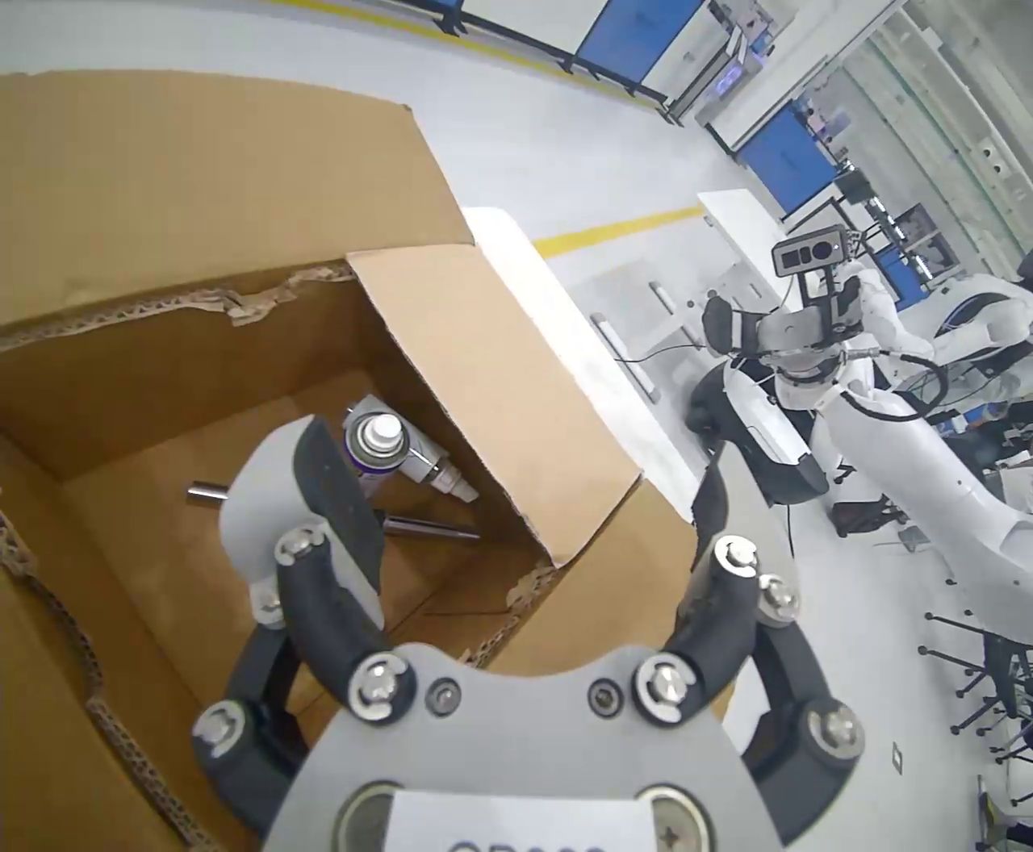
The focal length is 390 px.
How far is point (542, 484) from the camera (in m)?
0.248
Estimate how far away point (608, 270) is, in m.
2.023
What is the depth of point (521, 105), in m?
2.247
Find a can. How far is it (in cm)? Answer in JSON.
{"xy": [374, 439], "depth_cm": 25.3}
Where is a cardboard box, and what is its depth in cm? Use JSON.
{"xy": [223, 258], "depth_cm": 18.8}
